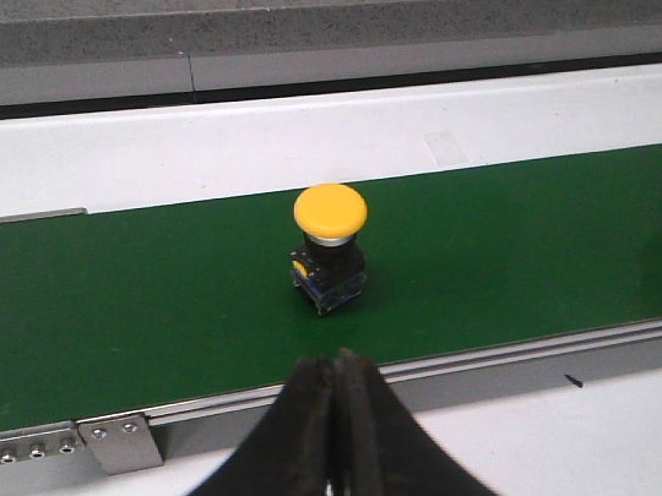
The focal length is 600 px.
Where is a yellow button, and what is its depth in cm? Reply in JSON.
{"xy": [329, 212], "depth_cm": 30.8}
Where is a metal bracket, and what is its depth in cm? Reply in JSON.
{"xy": [119, 440], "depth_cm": 33.0}
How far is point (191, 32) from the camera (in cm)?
52.7
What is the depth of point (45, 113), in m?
0.573
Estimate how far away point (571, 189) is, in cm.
43.5
